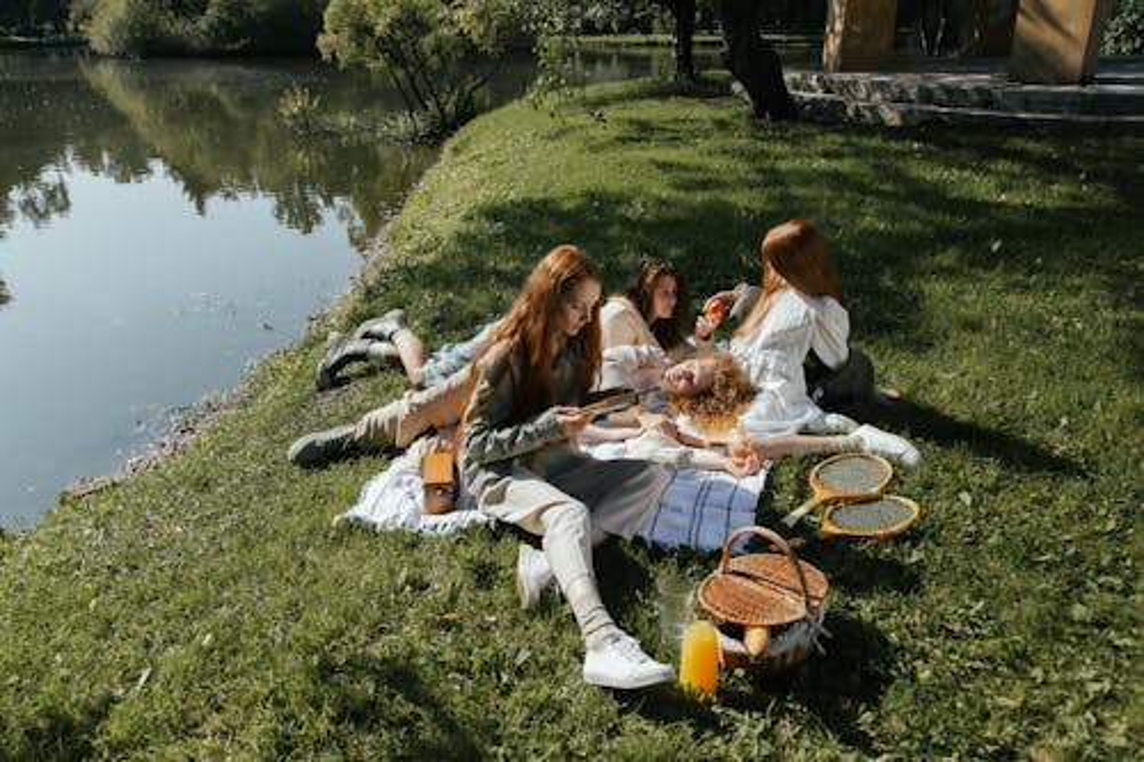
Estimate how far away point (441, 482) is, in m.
5.086
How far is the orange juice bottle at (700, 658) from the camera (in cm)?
367.2
